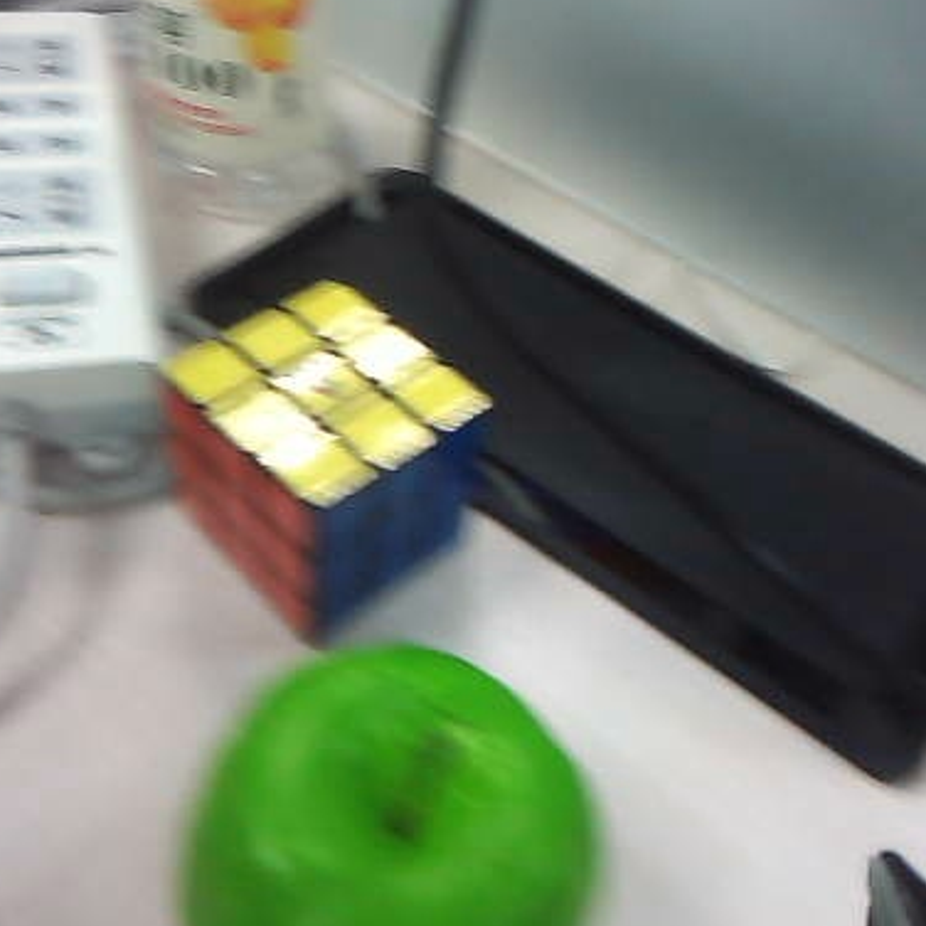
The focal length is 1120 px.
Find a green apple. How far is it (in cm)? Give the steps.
Position in the image: (392, 841)
Edge pixels: (185, 833), (599, 833)
Size in pixels = 599 - 185 = 414 px
Physical size ≈ 7.4 cm
Depth = focal length × physical size / size in pixels = 1120 × 7.4 / 414 = 20.0 cm
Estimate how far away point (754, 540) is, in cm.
32.7
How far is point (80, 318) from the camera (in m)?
0.297
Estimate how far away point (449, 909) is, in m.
0.186
